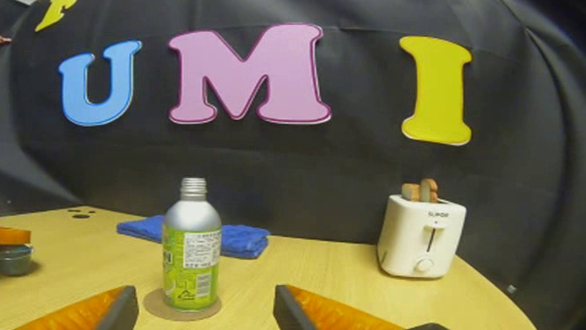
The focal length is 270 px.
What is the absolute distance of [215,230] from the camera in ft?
0.881

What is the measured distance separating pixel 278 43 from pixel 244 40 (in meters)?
0.082

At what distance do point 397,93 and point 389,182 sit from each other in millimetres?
233

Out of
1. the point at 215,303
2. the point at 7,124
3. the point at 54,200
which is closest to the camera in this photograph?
the point at 215,303

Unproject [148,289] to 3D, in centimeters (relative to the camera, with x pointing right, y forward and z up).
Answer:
(-17.7, 27.2, -18.1)

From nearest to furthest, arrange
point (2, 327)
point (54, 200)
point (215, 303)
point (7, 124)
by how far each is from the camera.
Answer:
point (2, 327) → point (215, 303) → point (7, 124) → point (54, 200)

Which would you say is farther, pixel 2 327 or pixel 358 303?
pixel 358 303

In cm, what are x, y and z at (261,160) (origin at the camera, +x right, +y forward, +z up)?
(-7.0, 60.8, 1.1)

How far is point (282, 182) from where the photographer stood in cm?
61.5

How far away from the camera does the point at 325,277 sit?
0.410 metres

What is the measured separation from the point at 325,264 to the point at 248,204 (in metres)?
0.254

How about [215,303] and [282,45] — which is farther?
[282,45]

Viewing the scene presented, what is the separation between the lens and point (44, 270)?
0.228 m

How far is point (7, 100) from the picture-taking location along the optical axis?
0.427 meters

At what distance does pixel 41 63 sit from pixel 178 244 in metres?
0.807

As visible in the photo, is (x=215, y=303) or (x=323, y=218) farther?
(x=323, y=218)

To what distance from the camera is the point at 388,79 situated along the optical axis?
1.849 feet

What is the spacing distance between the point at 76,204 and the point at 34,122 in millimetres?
355

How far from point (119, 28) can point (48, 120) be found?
0.398m

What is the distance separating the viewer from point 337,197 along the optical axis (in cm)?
61.3

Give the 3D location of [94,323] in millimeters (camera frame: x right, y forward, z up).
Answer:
(-77, 69, -75)

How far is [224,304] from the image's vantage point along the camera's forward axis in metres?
0.278

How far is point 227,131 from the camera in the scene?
601mm
